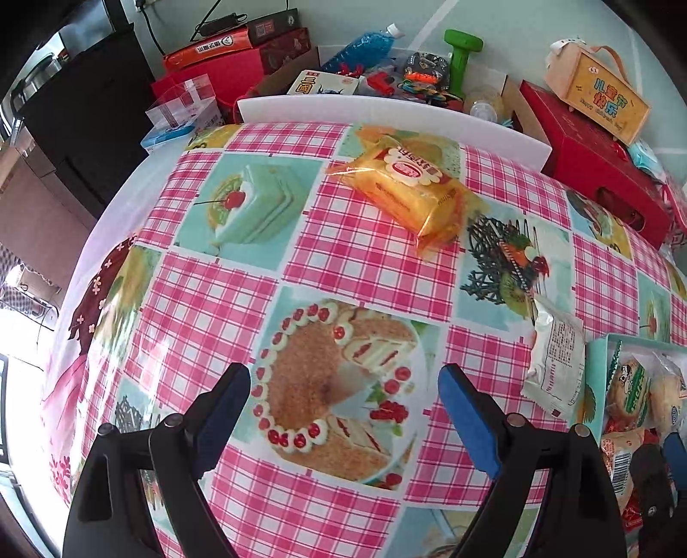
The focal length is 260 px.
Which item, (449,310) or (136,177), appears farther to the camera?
(136,177)

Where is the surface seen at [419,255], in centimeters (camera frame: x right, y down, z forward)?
(5.7, -3.0, 18.9)

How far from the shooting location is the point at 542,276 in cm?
17.5

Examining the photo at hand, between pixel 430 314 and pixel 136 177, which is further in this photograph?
pixel 136 177

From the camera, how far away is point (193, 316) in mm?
183

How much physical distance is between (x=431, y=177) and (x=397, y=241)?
0.058 m

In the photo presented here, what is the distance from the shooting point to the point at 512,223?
18.9 cm

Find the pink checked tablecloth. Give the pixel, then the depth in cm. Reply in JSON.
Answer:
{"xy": [206, 309], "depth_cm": 18.4}

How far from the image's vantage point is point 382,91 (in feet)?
1.059

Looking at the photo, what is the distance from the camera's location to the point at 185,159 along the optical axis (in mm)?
243

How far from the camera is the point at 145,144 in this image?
1.104ft

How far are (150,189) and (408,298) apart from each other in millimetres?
327

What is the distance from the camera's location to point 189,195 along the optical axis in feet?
0.729

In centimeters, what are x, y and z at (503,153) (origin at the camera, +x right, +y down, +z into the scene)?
(18.3, -16.3, 22.8)

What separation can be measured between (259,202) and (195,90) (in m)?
0.392

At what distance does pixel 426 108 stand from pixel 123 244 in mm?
373

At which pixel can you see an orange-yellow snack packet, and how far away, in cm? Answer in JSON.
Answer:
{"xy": [408, 188], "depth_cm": 15.5}

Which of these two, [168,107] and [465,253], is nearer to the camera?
[465,253]

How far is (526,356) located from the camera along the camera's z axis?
0.513ft
